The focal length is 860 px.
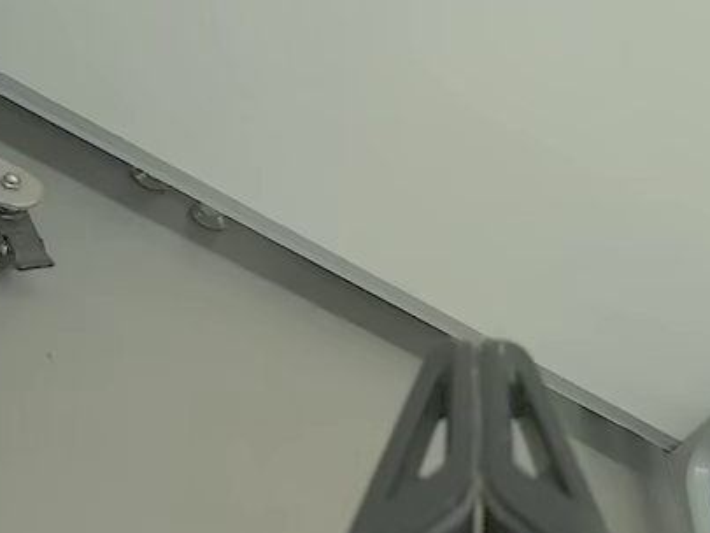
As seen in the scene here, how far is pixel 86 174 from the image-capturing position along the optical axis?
2.835 ft

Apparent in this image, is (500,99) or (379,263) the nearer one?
(500,99)

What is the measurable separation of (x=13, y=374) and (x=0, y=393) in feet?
0.07

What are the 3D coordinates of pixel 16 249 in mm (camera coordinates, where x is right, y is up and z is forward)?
(-259, 12, 693)

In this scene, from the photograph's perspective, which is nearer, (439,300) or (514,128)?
(514,128)

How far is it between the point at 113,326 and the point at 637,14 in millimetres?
503

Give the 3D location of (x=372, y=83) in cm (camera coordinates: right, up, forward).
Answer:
(1.6, 15.5, 74.2)

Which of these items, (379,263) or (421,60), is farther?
(379,263)

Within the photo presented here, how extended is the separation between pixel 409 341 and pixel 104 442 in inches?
14.93

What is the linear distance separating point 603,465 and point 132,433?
55.4 centimetres

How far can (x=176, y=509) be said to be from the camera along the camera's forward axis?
645mm

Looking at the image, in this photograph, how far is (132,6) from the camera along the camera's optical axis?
0.73 metres

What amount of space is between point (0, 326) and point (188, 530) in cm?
21.5

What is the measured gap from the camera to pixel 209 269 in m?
0.86

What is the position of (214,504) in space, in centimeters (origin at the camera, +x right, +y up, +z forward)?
(-10.7, -18.4, 66.7)

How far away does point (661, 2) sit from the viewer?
0.68 meters

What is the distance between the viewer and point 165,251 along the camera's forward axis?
2.772 feet

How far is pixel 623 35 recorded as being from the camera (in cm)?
69.4

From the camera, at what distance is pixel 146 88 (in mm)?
768

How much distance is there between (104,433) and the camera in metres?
0.66

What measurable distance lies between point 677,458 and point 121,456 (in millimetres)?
603
